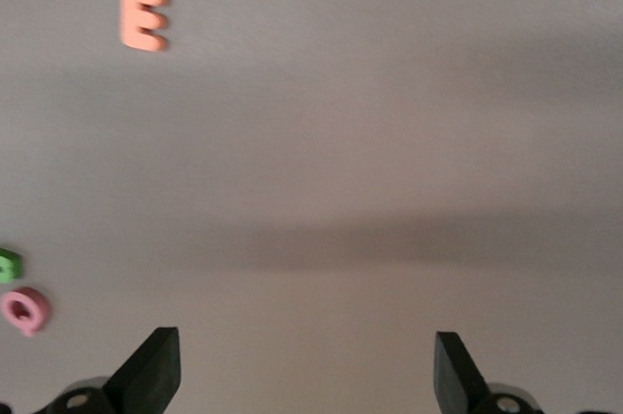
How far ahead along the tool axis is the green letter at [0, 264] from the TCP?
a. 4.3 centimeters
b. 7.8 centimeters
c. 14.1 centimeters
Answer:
c.
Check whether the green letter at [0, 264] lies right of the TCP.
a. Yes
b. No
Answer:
b.
